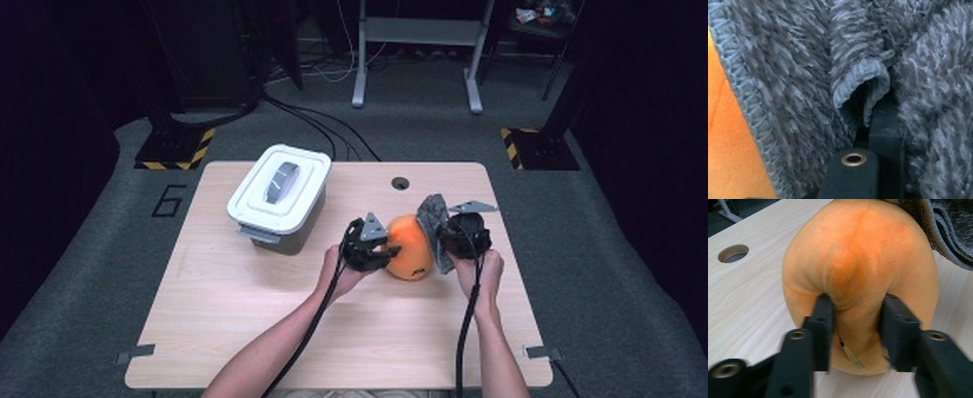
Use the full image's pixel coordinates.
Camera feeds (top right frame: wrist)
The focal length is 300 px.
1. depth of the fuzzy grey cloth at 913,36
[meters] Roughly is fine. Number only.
0.08
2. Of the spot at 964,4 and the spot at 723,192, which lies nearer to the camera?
spot at 964,4
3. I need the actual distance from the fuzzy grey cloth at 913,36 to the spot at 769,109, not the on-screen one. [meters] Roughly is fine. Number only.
0.05
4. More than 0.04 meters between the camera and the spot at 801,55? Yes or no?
yes
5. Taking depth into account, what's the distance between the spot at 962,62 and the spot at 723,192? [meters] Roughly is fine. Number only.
0.09
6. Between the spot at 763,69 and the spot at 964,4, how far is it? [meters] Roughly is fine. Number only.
0.06
